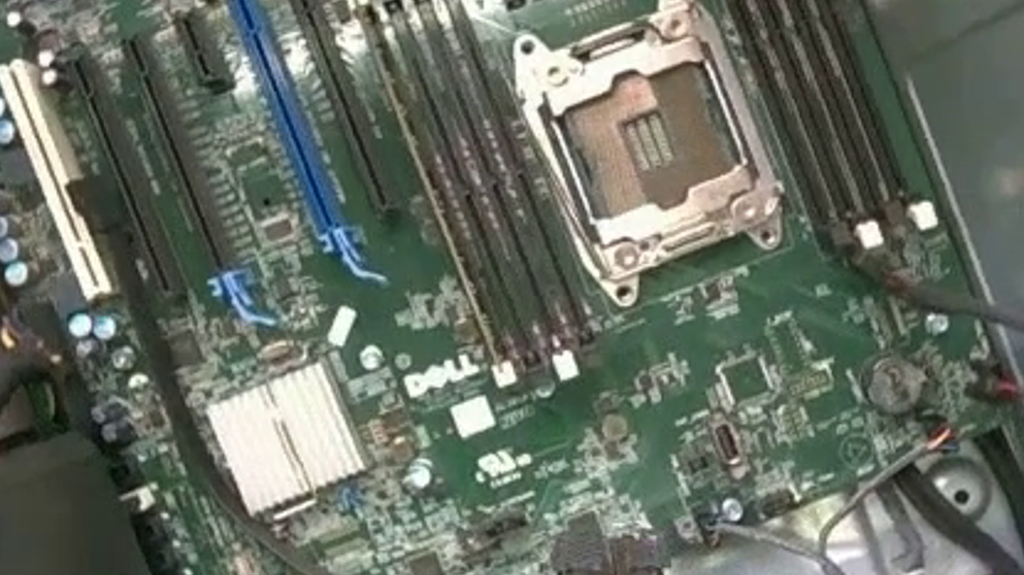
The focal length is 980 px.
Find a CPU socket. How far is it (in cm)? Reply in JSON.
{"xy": [642, 119], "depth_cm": 34.9}
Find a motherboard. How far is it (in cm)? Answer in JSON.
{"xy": [489, 132], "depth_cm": 34.9}
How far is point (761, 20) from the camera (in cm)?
35.1
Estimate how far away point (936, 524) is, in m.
0.37
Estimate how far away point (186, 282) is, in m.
0.35
